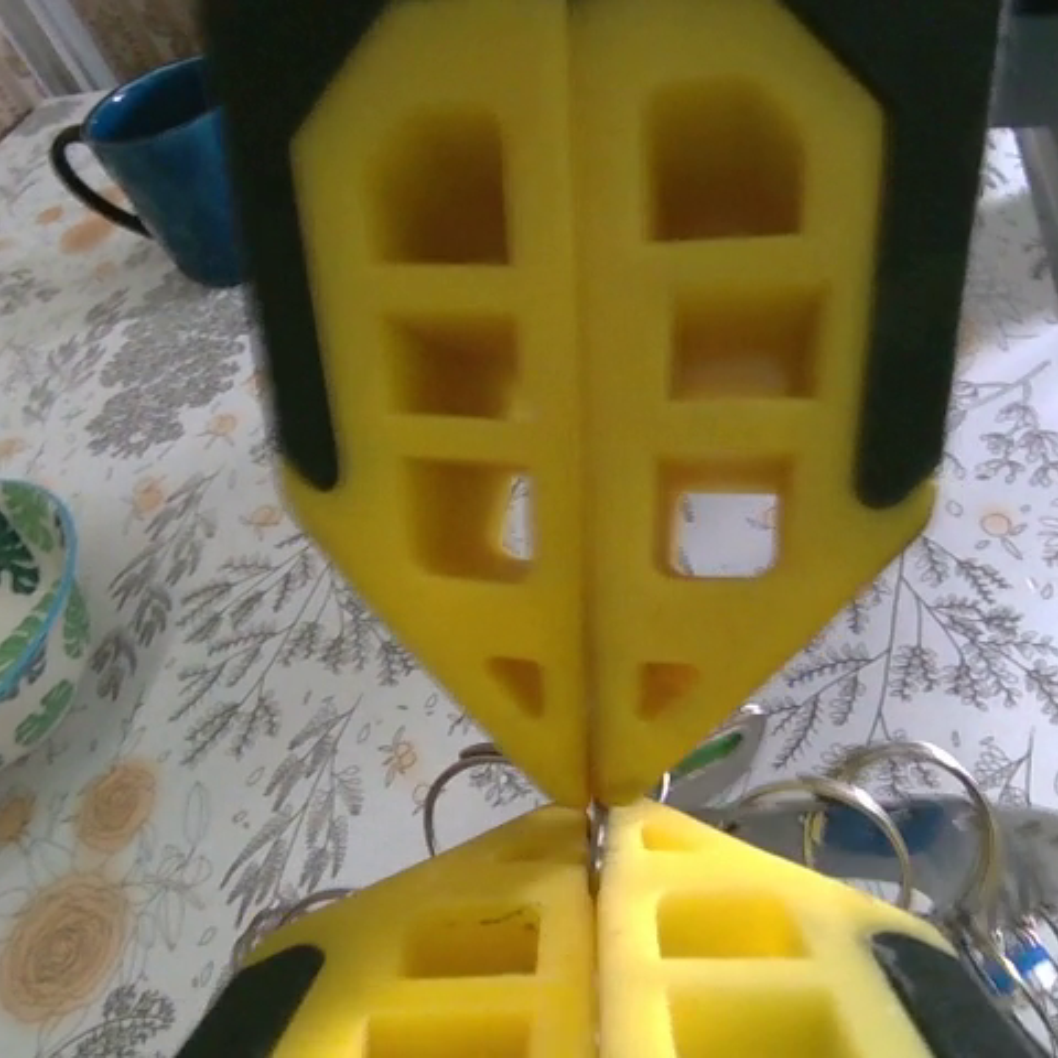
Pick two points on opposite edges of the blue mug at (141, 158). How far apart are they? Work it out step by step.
Actual size ≈ 9.2 cm
Opposite edges: (118, 88), (178, 268)
Size in pixels = √((178 - 118)² + (268 - 88)²) = 190 px
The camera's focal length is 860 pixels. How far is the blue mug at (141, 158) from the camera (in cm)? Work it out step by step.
Depth = focal length · actual size / size in pixels = 860 · 9.2 / 190 = 41.6 cm
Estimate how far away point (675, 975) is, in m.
0.060
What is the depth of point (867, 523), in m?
0.061
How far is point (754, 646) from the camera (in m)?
0.066
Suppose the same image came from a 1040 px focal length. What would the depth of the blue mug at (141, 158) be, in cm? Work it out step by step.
Depth = focal length · actual size / size in pixels = 1040 · 9.2 / 190 = 50.4 cm
